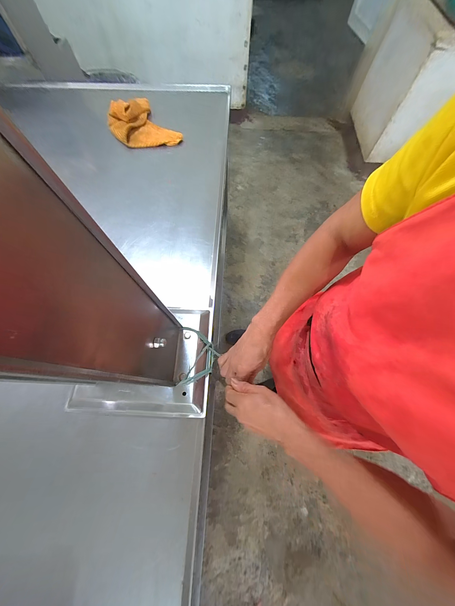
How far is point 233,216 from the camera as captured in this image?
1626 millimetres

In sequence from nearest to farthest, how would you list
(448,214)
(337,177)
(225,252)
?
(448,214) → (225,252) → (337,177)

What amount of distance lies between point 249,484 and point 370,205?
130.2 cm

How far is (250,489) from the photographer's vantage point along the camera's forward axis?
3.461 feet

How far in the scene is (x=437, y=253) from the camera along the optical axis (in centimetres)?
17.6

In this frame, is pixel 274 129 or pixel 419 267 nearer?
pixel 419 267

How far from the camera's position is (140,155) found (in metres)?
0.77

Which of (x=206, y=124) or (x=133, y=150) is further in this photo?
(x=206, y=124)

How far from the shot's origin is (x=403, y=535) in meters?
0.25

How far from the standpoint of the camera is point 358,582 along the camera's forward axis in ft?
3.14

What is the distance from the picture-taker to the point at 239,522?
97.5cm

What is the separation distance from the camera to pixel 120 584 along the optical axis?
0.37 meters

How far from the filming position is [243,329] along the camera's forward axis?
1.31 meters

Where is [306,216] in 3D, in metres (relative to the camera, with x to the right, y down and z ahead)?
(0.622, -0.684, 1.687)

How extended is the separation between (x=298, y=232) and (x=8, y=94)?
1.65 metres

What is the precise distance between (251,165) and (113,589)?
89.32 inches

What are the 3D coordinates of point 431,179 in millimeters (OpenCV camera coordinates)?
(177, -108, 186)

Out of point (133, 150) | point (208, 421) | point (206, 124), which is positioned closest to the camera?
point (133, 150)

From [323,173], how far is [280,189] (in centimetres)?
42.0

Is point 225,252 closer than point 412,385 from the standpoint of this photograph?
No

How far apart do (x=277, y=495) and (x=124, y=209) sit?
4.673ft

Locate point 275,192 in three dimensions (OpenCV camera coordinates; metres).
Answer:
(0.399, -0.917, 1.784)

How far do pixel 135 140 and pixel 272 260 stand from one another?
0.98 metres
